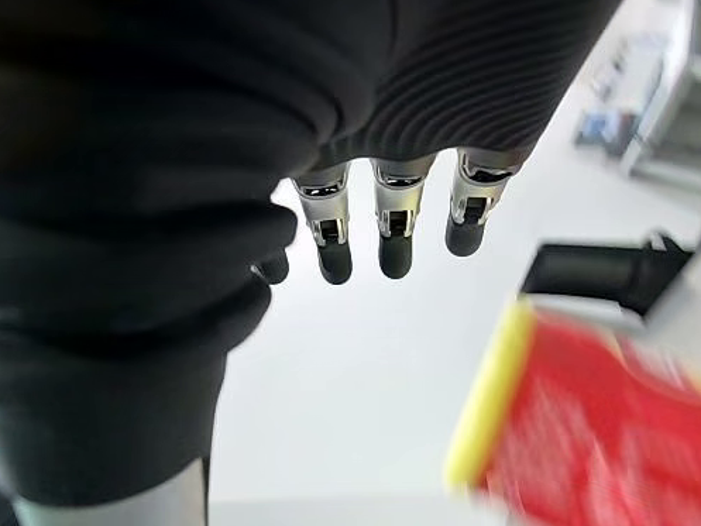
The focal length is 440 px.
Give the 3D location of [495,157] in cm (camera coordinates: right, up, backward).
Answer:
(3.6, 2.6, -11.2)

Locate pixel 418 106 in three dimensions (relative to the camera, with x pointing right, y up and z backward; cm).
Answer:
(1.2, 2.8, -8.2)

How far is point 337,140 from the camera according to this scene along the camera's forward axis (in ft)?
0.286

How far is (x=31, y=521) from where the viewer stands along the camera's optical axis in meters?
0.065

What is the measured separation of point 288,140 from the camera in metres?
0.062

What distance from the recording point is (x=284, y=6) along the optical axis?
0.158 ft

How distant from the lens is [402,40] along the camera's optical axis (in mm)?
63

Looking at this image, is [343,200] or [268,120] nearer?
[268,120]

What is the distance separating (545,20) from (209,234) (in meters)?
0.055

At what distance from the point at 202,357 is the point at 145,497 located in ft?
0.082

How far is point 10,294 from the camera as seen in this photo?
0.049m

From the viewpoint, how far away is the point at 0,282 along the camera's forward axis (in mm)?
48

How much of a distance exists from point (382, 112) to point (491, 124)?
0.024m

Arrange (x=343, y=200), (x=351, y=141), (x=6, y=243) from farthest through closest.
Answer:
(x=343, y=200), (x=351, y=141), (x=6, y=243)

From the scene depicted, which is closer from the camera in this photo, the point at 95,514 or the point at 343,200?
the point at 95,514

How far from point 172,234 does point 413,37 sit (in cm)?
4.2

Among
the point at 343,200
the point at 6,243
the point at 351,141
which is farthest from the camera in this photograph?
the point at 343,200

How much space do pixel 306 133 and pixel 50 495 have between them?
6.2 centimetres

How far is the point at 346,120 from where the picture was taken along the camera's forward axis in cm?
7.2

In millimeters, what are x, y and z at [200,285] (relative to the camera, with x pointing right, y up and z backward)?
(-20, -3, -59)

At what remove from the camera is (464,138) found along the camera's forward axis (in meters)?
0.096

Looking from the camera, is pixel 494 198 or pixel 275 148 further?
pixel 494 198

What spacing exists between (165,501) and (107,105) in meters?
0.058
